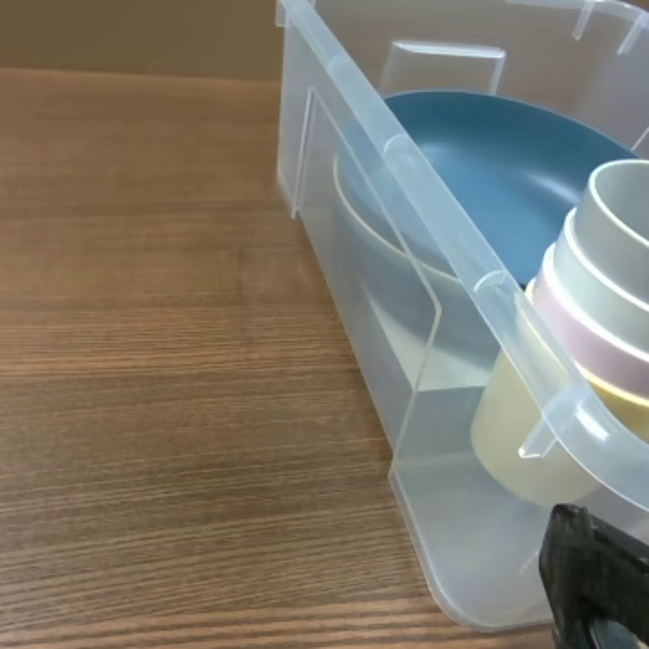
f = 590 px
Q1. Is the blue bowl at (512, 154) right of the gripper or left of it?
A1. Right

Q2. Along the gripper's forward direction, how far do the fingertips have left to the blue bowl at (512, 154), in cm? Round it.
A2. ~34 cm

